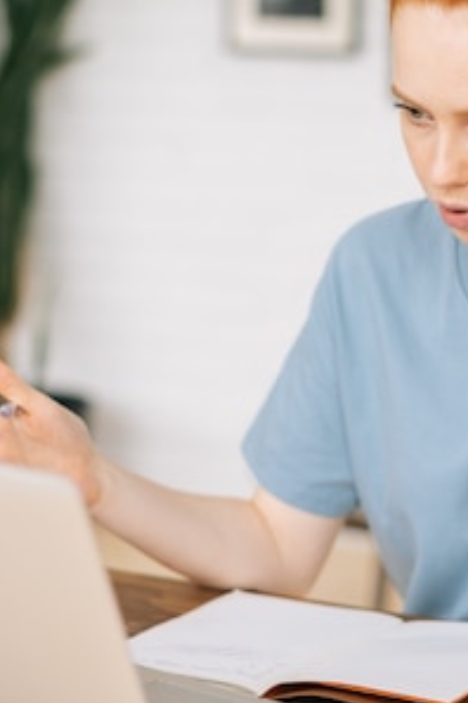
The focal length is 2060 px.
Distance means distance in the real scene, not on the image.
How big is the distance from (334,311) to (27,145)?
10.1 ft

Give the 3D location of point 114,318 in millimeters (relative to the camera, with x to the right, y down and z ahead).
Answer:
(-290, -80, 5033)

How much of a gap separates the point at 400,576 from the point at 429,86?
0.53 metres

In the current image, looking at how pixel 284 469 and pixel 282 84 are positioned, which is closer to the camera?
pixel 284 469

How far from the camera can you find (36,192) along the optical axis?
16.6ft

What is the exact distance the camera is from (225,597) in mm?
1812

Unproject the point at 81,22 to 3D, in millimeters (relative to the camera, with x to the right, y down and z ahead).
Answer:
(-363, -783, 4949)

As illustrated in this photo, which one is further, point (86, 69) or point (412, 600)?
point (86, 69)

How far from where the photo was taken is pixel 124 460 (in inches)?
198

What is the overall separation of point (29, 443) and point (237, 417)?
3209mm

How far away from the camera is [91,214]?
16.5ft

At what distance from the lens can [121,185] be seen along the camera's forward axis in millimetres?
4974

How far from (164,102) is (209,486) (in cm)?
92

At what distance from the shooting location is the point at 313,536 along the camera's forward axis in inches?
77.8

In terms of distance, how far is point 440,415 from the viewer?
6.06 ft

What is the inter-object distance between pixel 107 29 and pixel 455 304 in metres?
3.20

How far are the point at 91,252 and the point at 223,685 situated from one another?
3551mm

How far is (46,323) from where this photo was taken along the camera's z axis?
5.10 meters

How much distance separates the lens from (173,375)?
4.97 meters

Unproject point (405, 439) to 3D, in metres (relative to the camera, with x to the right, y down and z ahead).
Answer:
(0.16, 0.08, 1.86)
